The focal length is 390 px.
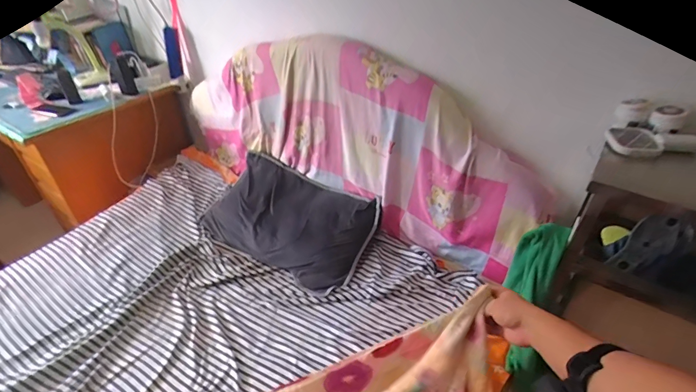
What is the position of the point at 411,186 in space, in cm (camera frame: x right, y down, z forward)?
(19.8, -3.1, 120.3)

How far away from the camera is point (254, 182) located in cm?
140.0

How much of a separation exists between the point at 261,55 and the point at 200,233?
2.193 ft

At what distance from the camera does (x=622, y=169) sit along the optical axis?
0.750 m

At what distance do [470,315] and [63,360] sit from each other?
3.516 ft

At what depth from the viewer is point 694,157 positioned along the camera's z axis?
789mm

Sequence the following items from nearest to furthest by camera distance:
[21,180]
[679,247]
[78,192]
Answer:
[679,247] < [78,192] < [21,180]

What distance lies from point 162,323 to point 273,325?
1.083ft

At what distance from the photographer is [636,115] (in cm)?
81.1

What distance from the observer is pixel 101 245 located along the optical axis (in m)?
1.376

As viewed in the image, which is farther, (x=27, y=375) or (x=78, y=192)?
(x=78, y=192)

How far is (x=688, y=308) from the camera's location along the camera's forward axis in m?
0.780

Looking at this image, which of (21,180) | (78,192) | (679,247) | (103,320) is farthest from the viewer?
(21,180)

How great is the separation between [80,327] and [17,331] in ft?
0.546

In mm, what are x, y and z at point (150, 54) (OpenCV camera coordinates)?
(-893, -641, 1761)

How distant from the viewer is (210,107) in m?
1.558

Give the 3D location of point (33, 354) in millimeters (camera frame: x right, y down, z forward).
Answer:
(-855, 431, 1060)

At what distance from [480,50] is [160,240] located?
1231 mm

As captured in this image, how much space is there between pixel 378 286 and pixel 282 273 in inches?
12.67

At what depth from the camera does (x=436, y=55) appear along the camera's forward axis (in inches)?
39.12

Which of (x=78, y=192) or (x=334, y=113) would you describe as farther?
(x=78, y=192)

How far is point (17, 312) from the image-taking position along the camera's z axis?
3.771 ft

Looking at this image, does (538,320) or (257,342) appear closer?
(538,320)
